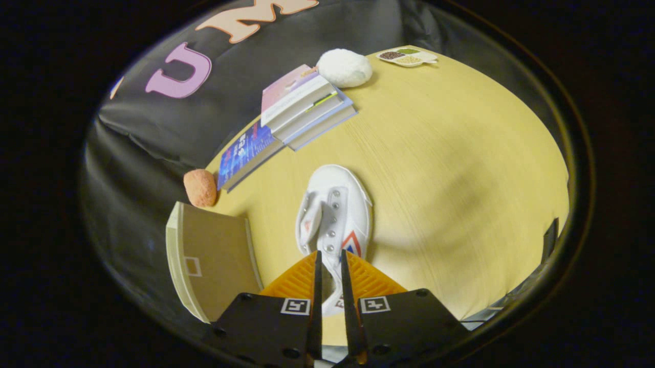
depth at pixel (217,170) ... 57.0 cm
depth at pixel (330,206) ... 19.5 cm
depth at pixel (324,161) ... 29.8 cm
